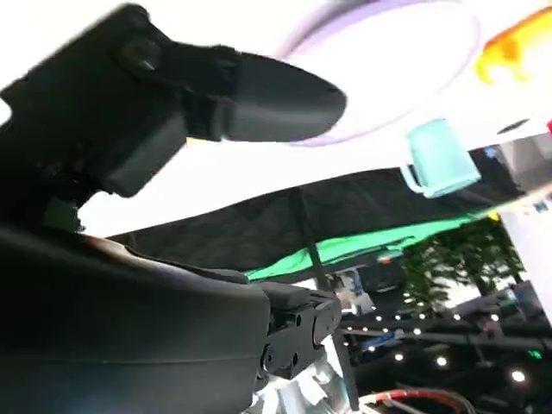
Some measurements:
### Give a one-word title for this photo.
Tableware

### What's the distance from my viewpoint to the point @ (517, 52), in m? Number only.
0.30

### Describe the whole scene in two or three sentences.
A wrist camera looks past black gripper fingers at a tilted white tabletop with a pale lilac plate, a light teal mug and a blurry orange item. Beyond the table edge there is black and green fabric, and a dark background dotted with bright lights. Some green foliage shows on the right.

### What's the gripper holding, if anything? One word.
Nothing

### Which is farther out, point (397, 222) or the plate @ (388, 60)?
point (397, 222)

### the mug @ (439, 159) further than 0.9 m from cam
No.

